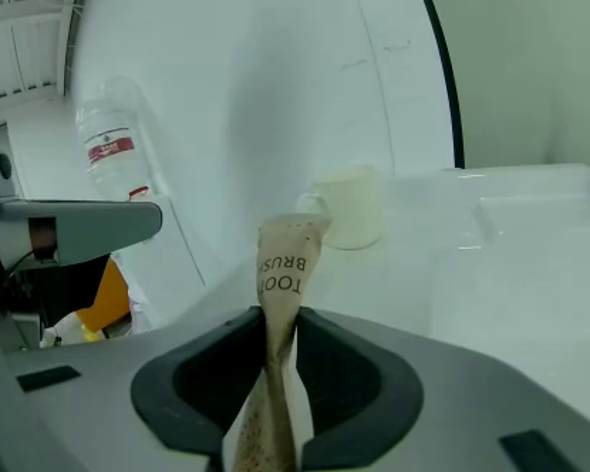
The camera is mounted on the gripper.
Q: Which has more distance from the camera: the spot at pixel x=219, y=272 or the spot at pixel x=340, y=49? Answer in a sentence.
A: Ranking the spot at pixel x=340, y=49 and the spot at pixel x=219, y=272 by depth, the farther comes out as the spot at pixel x=219, y=272.
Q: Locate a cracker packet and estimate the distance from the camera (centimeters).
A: I can't find the cracker packet in this picture.
Q: Is there a brown paper toothbrush packet in this image? Answer yes or no.
A: Yes.
